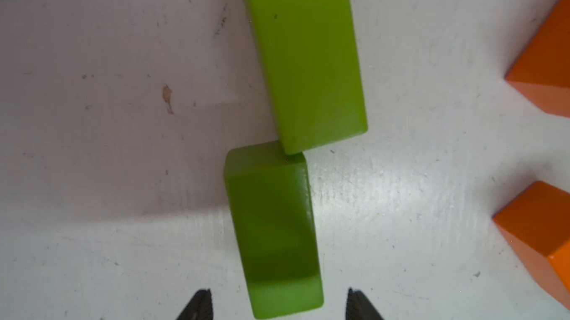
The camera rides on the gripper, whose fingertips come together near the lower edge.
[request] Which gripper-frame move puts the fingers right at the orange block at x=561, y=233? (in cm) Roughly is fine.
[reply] Right: 12 centimeters, up: 0 centimeters, forward: 3 centimeters.
